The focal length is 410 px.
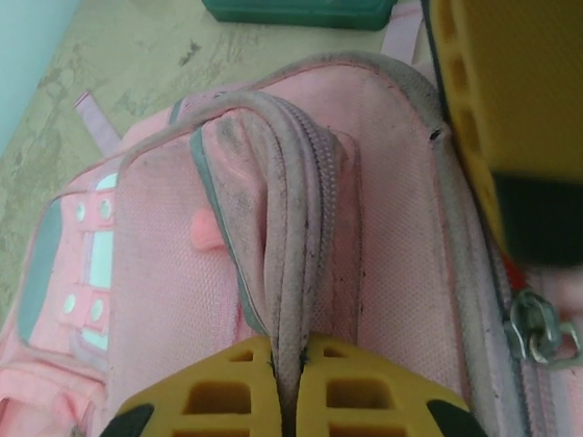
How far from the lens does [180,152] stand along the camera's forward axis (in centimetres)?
13.7

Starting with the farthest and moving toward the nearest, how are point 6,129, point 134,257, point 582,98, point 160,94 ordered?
point 6,129, point 160,94, point 134,257, point 582,98

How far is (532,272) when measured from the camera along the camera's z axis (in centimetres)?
8.2

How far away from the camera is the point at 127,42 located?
480 millimetres

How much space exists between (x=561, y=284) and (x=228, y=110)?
87 millimetres

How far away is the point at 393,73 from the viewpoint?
3.97 inches

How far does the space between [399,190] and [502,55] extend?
1.35 inches

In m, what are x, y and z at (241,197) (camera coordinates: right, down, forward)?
(-0.012, -0.005, 0.098)

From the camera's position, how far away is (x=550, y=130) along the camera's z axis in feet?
0.248

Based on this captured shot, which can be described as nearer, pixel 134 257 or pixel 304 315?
pixel 304 315

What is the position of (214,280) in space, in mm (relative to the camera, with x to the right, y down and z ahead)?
(-23, 19, 124)

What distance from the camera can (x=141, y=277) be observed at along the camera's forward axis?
14.9 cm

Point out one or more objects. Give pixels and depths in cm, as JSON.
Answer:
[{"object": "student bag", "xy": [152, 270], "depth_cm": 14.5}]

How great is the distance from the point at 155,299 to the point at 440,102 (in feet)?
0.362

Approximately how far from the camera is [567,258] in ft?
0.256

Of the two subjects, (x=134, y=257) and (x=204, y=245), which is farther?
(x=134, y=257)

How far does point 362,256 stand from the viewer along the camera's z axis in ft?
0.317

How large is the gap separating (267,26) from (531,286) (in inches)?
14.48
